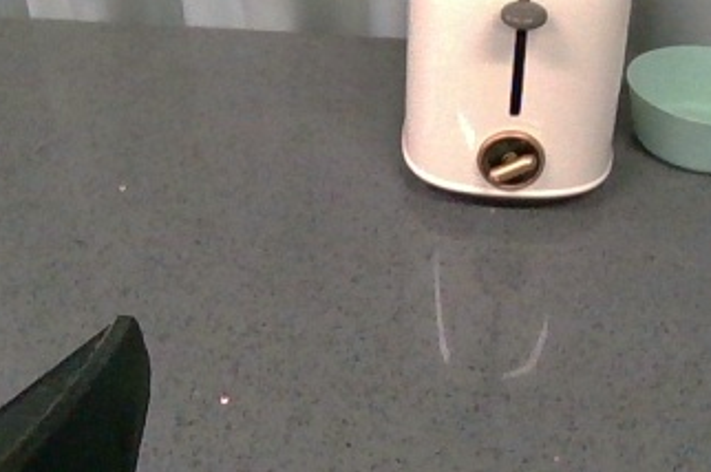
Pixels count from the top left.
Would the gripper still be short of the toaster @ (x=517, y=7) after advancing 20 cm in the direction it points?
yes

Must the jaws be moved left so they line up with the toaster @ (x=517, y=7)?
no

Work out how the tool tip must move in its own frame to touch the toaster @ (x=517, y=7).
4.7 cm right, 8.8 cm down, 36.5 cm forward

